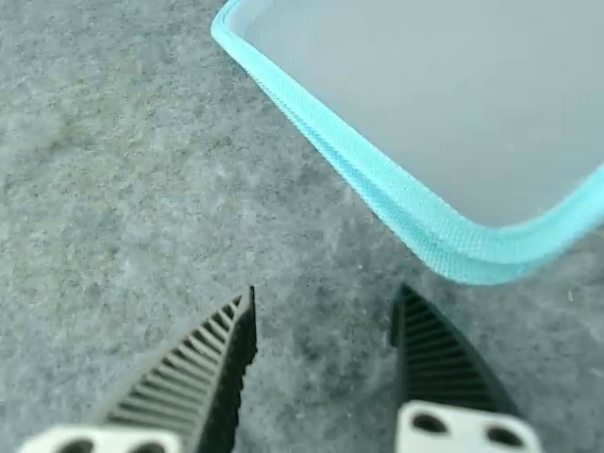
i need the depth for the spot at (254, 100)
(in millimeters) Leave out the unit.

191

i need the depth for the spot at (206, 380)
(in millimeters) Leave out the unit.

89

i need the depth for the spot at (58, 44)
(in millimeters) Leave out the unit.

233

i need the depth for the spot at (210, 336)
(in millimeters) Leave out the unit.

102

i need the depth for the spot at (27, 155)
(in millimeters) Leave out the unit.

211

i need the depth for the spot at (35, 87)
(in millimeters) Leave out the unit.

226

